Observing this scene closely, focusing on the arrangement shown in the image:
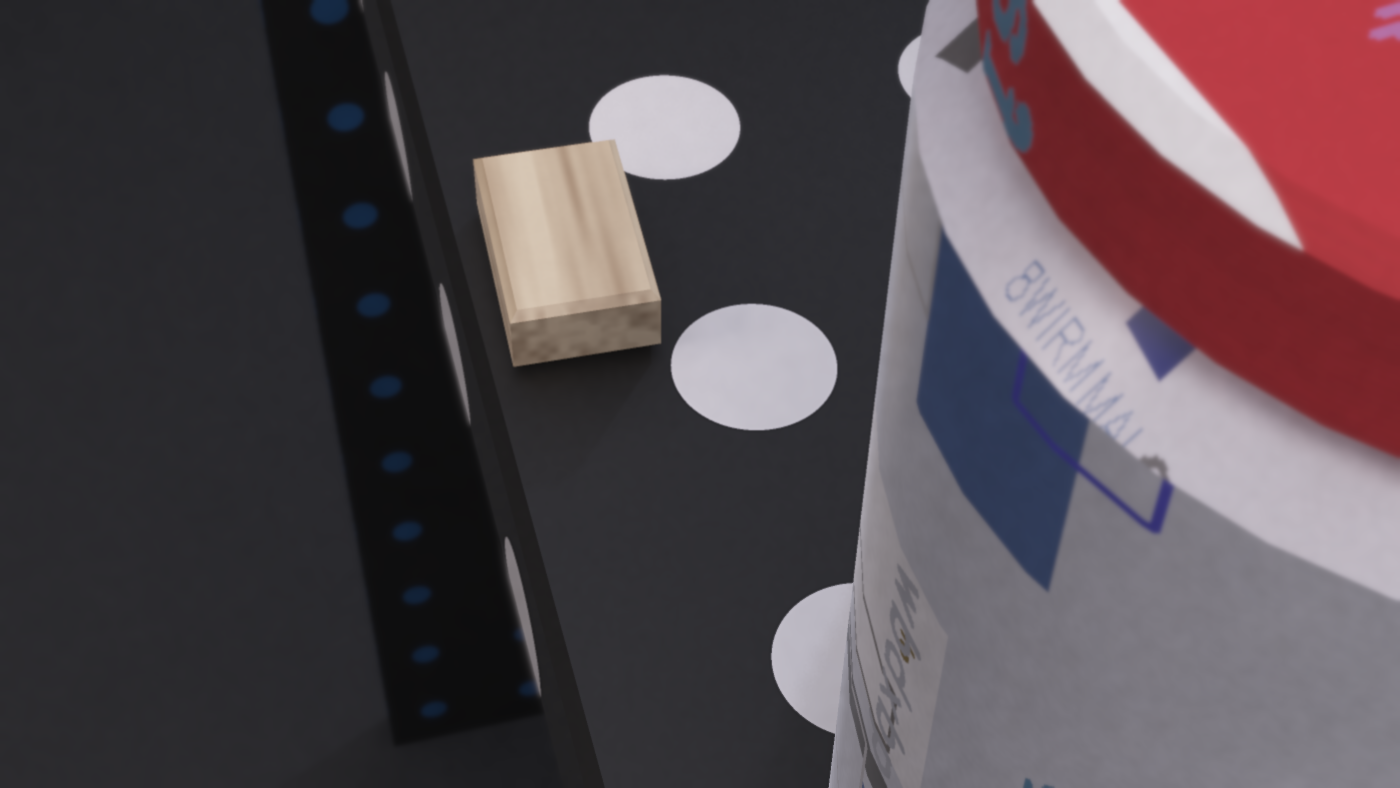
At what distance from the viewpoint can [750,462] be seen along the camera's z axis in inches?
10.95

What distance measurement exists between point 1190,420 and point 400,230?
0.78 m

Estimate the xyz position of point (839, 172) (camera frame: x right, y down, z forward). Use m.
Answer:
(0.020, -0.032, 0.312)

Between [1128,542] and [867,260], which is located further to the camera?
[867,260]

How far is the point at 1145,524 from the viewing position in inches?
5.06

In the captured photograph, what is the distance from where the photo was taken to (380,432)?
0.98 meters

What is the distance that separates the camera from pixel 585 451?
279 mm

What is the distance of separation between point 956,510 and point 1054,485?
0.01m

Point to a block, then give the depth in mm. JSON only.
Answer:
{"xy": [567, 252], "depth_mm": 286}

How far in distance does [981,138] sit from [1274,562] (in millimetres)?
33

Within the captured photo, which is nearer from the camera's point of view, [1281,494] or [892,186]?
[1281,494]

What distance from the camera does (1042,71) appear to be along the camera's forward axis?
0.12 metres

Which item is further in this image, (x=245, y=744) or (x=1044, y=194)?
(x=245, y=744)

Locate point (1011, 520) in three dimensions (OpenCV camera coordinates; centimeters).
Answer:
(2.0, 0.8, 14.1)

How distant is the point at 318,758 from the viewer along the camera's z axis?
1.18 metres

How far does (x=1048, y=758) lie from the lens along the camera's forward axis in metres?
0.15

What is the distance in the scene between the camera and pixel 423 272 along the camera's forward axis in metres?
0.91
